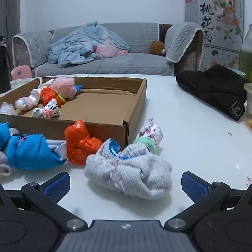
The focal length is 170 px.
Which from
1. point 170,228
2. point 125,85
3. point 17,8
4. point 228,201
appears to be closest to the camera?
point 170,228

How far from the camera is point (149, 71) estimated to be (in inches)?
49.88

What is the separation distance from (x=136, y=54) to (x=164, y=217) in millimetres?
1585

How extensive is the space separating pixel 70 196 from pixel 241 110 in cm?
36.3

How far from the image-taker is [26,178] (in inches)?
7.49

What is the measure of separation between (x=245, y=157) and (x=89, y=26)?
5.972ft

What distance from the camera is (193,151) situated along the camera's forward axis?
0.793 feet

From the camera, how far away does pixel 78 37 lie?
1459mm

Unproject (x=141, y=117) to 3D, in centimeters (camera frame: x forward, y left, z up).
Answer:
(33.5, -3.1, 1.7)

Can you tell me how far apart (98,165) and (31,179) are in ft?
0.336

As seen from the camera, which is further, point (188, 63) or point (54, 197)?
point (188, 63)

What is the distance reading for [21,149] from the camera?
0.174 metres

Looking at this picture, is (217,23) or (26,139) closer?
(26,139)

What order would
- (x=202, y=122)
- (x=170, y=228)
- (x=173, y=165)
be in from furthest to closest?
(x=202, y=122)
(x=173, y=165)
(x=170, y=228)

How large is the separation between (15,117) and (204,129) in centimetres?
33.5

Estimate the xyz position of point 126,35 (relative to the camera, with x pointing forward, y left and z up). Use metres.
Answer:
(1.652, -0.008, 0.970)

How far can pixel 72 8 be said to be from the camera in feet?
5.242

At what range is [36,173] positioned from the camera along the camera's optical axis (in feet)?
0.656

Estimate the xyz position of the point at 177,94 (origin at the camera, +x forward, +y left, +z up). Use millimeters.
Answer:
(455, -141, 89)

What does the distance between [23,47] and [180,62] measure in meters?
1.337

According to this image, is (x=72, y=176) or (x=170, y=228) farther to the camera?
(x=72, y=176)

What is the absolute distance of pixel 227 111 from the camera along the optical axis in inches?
13.44

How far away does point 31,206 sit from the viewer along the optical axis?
2.85 inches
